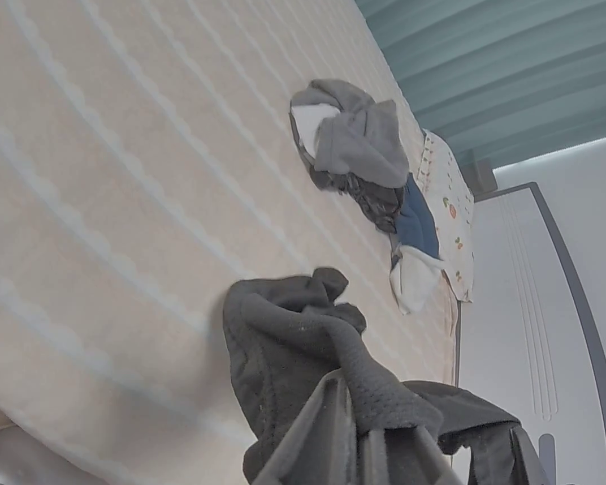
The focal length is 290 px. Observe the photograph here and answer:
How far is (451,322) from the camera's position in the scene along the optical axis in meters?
0.863

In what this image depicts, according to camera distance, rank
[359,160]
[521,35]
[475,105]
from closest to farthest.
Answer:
1. [359,160]
2. [521,35]
3. [475,105]

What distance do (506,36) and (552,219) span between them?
0.957 m

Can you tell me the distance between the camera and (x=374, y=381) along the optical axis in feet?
0.275

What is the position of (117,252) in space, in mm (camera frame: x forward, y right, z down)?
(235, -159, 10)

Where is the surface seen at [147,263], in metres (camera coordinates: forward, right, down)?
(0.255, -0.140, 0.020)

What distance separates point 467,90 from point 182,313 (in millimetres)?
1695

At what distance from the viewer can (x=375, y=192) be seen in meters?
0.558

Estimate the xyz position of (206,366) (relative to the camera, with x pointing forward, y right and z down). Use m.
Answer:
(0.272, -0.096, 0.119)

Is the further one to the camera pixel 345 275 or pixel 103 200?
pixel 345 275

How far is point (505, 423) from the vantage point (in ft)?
0.647

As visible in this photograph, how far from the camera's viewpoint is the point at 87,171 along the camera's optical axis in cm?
22.4

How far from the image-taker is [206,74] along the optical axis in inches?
13.40

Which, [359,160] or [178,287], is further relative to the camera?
[359,160]

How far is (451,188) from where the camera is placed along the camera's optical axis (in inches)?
37.99

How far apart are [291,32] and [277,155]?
0.318 meters

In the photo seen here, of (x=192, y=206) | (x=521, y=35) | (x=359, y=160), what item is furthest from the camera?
(x=521, y=35)

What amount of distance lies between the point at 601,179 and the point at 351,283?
1.378 m

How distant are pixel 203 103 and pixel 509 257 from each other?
1118 mm

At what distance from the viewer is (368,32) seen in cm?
100.5

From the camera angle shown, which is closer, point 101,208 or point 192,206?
point 101,208

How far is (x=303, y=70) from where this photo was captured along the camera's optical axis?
526 millimetres

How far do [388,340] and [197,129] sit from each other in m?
0.486
